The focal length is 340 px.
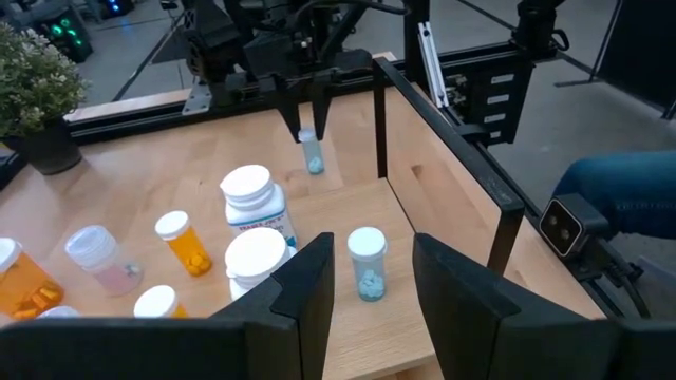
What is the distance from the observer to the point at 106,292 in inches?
12.01

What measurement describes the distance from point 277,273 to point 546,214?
13.30 inches

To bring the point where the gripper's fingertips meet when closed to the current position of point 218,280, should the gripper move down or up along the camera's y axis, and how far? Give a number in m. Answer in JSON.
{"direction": "down", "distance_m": 0.059}

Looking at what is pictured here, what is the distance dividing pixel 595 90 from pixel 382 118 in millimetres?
2766

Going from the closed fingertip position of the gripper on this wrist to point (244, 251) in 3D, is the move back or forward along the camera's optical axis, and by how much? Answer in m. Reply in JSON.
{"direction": "forward", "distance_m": 0.106}

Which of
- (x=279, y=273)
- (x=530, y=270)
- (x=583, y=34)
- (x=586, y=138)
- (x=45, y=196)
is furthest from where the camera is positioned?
(x=583, y=34)

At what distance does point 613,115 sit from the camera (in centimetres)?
211.5

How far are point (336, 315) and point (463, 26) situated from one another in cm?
375.3

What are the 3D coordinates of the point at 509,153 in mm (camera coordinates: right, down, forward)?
(969, -226, 1950)

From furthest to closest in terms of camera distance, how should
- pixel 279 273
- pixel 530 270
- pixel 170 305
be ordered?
pixel 530 270 > pixel 170 305 > pixel 279 273

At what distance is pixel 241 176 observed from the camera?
0.909ft

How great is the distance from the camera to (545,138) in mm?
2013

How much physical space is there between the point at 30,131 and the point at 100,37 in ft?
17.516

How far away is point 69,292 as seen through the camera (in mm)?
315

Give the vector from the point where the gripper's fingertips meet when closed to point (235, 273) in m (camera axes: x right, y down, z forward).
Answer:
(-0.074, 0.030, 0.097)

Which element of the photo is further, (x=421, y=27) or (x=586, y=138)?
(x=586, y=138)

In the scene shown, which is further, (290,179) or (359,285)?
(290,179)

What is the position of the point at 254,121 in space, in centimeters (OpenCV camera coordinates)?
(-15.7, -13.0, 62.2)

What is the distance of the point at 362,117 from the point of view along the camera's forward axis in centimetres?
58.5

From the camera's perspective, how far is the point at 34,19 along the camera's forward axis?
142.65 inches

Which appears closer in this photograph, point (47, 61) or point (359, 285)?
point (359, 285)

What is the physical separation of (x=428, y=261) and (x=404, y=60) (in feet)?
2.219

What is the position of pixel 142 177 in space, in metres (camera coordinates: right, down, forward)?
(-0.308, -0.024, 0.527)

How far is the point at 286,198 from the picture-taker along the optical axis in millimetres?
449

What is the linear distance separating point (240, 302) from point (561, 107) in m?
2.716

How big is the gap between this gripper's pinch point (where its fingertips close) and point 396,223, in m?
0.226

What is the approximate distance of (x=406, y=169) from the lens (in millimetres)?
303
